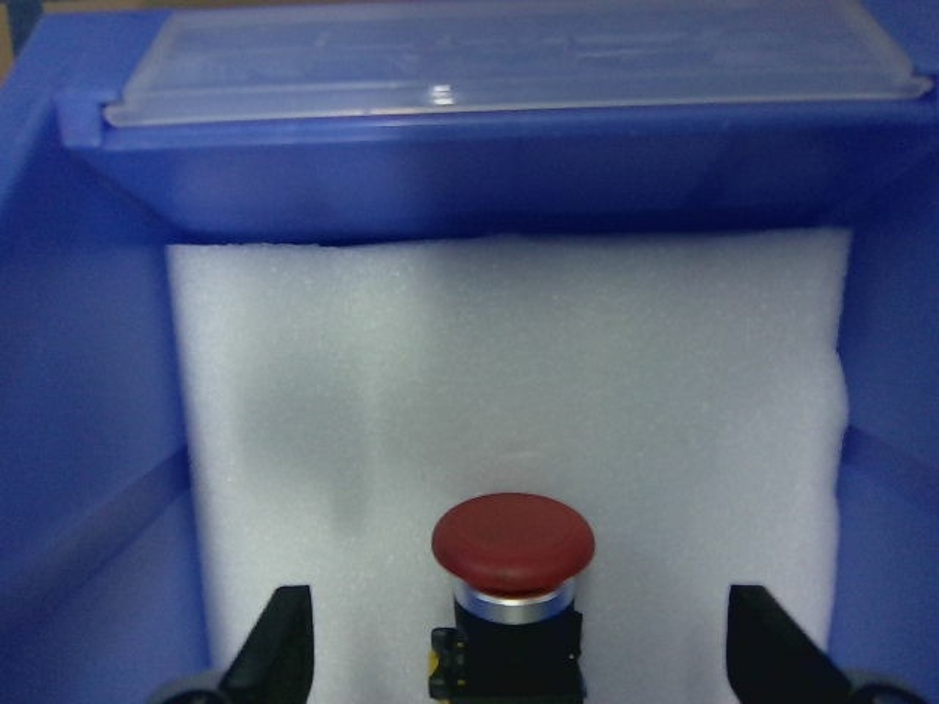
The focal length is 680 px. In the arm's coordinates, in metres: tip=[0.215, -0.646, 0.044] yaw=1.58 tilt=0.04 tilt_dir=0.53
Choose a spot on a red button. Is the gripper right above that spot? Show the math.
Red button: pixel (514, 547)
Spot straight below the gripper: (526, 598)
Error right in the image ≈ -0.003 m
Error up in the image ≈ 0.014 m
Image right, in the arm's axes = (cos(yaw), sin(yaw)) = (cos(1.58), sin(1.58)) = (-0.009, 1.000)
Image up, in the arm's axes = (-sin(yaw), cos(yaw)) = (-1.000, -0.009)
Move = error right × image right + error up × image up = -0.003 × (-0.009, 1.000) + 0.014 × (-1.000, -0.009) = (-0.014, -0.003) m
New position = tip + move = (0.215, -0.646) + (-0.014, -0.003) = (0.201, -0.649) m
Distance to move = √((-0.014)² + (-0.003)²) = 0.014 m
Lined up (within 0.02 m)? 0.014 < 0.02, so yes
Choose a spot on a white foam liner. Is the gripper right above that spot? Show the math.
White foam liner: pixel (514, 354)
Spot straight below the gripper: (526, 598)
Error right in the image ≈ 0.000 m
Error up in the image ≈ 0.055 m
Image right, in the arm's axes = (cos(yaw), sin(yaw)) = (cos(1.58), sin(1.58)) = (-0.009, 1.000)
Image up, in the arm's axes = (-sin(yaw), cos(yaw)) = (-1.000, -0.009)
Move = error right × image right + error up × image up = 0.000 × (-0.009, 1.000) + 0.055 × (-1.000, -0.009) = (-0.055, 0.000) m
New position = tip + move = (0.215, -0.646) + (-0.055, 0.000) = (0.160, -0.646) m
Distance to move = √((-0.055)² + 0.000²) = 0.055 m
Lined up (within 0.02 m)? 0.055 ≥ 0.02, so no
